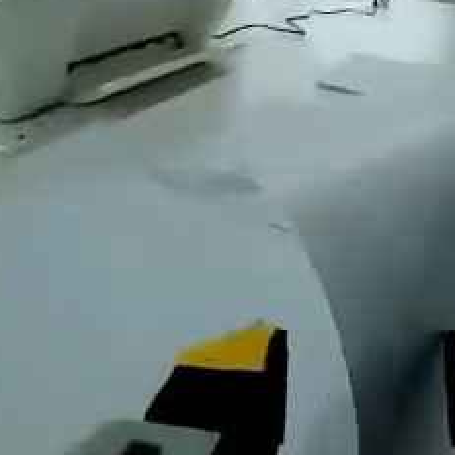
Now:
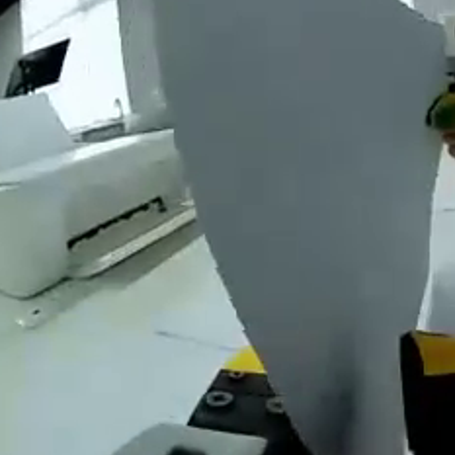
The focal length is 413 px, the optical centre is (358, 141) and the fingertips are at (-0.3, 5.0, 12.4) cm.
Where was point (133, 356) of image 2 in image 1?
[121, 199]
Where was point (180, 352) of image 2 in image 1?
[176, 202]
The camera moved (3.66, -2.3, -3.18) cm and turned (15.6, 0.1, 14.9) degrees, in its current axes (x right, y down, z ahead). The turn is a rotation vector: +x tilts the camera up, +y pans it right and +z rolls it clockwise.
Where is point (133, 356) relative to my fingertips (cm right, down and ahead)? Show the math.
In image 1: (121, 199)
Lens distortion: too large to triangulate
Estimated depth ~ 26.9 cm
Right of the camera ~ -18.6 cm
Down from the camera ~ 17.8 cm
From the fingertips = (right, down, depth) - fingertips = (-18.6, 17.8, 26.9) - (-0.3, 5.0, 12.4) = (-18.3, 12.8, 14.5) cm
Between the fingers? no
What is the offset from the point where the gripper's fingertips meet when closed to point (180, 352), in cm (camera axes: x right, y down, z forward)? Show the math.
In image 1: (176, 202)
Lens distortion: too large to triangulate
Estimated depth ~ 27.8 cm
Right of the camera ~ -14.3 cm
Down from the camera ~ 17.0 cm
From the fingertips = (right, down, depth) - fingertips = (-14.3, 17.0, 27.8) - (-0.3, 5.0, 12.4) = (-14.0, 12.0, 15.4) cm
Between the fingers? no
